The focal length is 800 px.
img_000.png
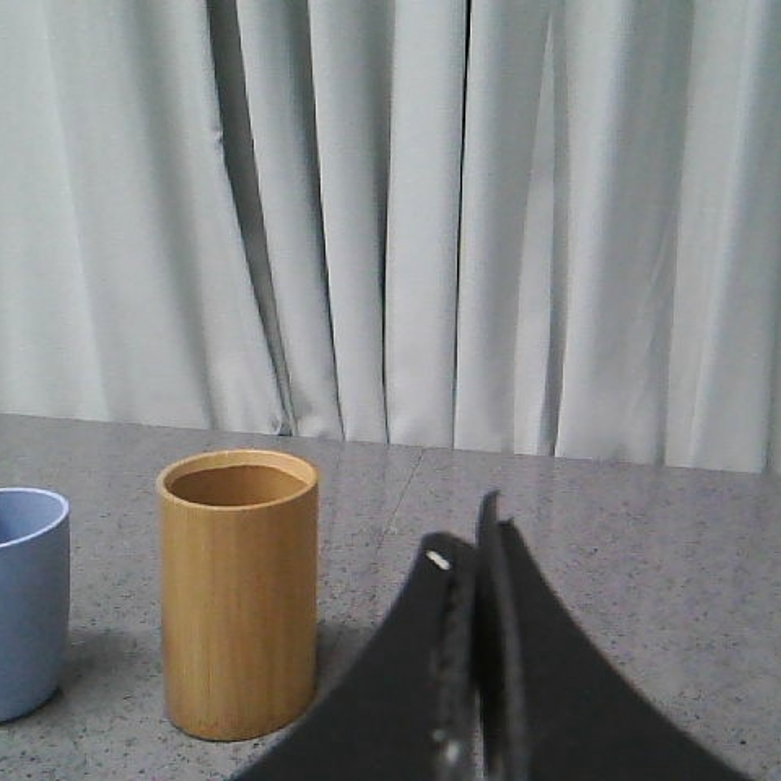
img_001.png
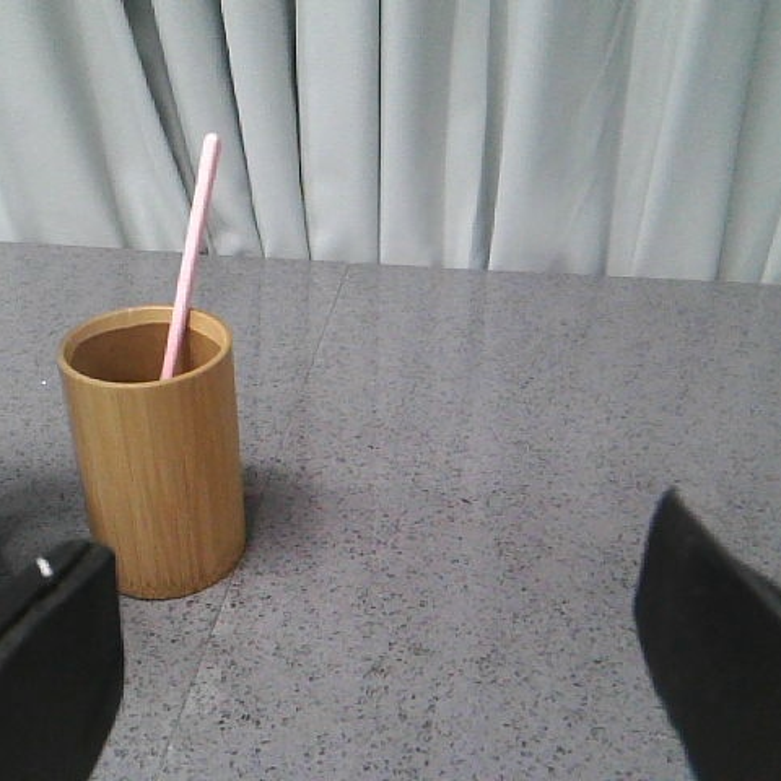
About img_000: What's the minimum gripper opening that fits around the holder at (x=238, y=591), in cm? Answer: About 7.7cm, judging by the image.
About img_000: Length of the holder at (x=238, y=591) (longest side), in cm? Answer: I'd put the holder at (x=238, y=591) at 15.1cm.
